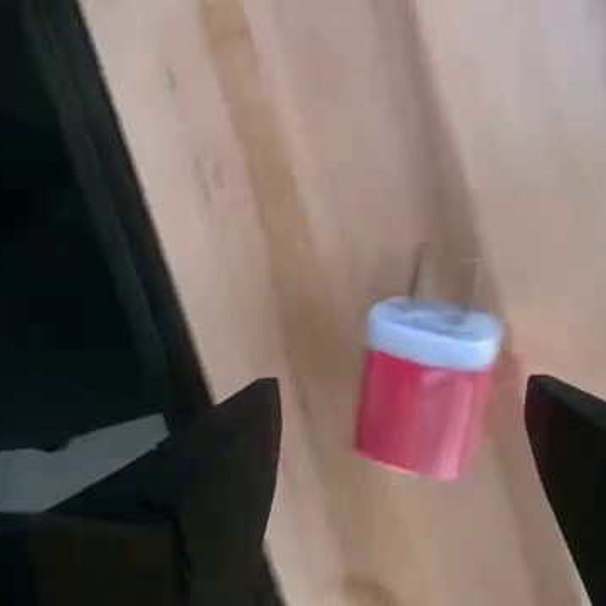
The white cap at <433, 334> is located 1.5 centimetres from the end effector's fingertips.
To aim directly at the black frame rail at <101, 219>, the end effector must shift, in its own camera frame, up.
The sideways correction needed to align the end effector with the black frame rail at <101, 219> is 9.4 centimetres left.
The approach depth from the fingertips to the black frame rail at <101, 219> is about 7.6 centimetres.
